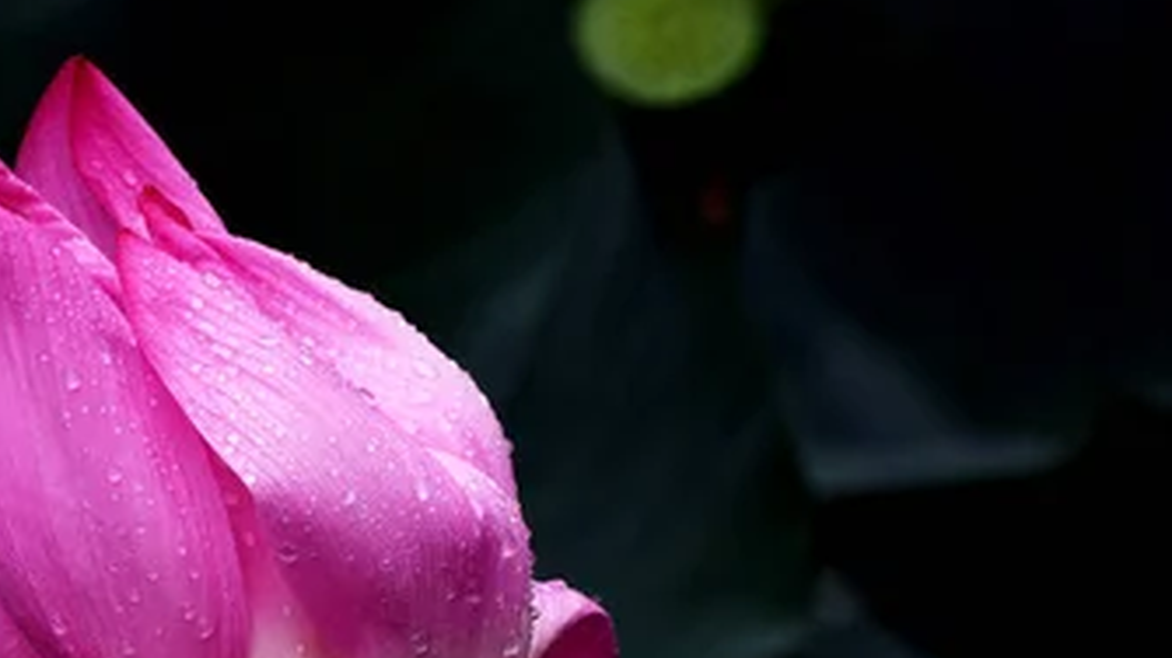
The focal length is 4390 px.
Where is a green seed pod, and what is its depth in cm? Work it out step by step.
Location: (669, 26)
Edges: (579, 29), (764, 22)
Span in the image = √((764 - 579)² + (29 - 22)²) = 185 px
Actual span ≈ 5.6 cm
Depth = focal length · actual span / span in the image = 4390 · 5.6 / 185 = 132.9 cm
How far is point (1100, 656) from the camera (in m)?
1.279
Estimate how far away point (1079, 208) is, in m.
1.512
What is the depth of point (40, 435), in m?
0.581
